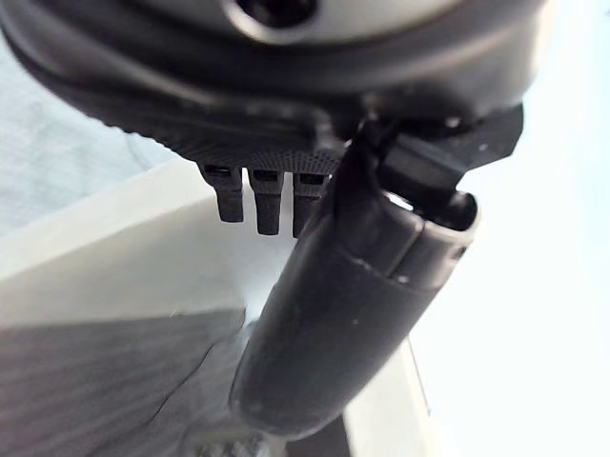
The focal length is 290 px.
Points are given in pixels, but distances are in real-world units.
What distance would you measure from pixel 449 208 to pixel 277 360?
0.173 feet

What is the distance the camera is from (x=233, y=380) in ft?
0.288

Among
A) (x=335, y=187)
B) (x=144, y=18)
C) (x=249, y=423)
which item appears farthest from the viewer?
(x=249, y=423)

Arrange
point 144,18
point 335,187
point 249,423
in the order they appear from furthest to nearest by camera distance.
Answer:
point 249,423 > point 335,187 > point 144,18

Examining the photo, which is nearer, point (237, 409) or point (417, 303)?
point (417, 303)

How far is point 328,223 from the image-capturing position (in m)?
0.061

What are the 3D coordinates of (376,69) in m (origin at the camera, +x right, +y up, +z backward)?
(0.010, 0.029, -0.050)

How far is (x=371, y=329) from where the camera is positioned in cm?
6.1

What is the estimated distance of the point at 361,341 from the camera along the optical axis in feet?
0.205

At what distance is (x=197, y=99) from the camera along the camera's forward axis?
5.5 centimetres

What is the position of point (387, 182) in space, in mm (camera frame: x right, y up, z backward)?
(15, 12, -61)

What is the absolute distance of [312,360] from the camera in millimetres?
67

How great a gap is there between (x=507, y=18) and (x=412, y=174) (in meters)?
0.028

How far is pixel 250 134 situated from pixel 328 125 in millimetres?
18

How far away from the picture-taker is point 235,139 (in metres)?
0.069

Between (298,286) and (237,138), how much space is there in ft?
0.121

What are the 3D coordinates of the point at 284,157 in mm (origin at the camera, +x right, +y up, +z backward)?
(-9, 23, -81)

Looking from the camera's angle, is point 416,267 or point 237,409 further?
point 237,409

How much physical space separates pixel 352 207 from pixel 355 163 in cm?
1.0

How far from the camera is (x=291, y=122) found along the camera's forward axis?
0.198ft

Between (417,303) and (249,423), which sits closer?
(417,303)

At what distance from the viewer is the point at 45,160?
835 mm

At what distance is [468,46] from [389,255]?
3.7 centimetres
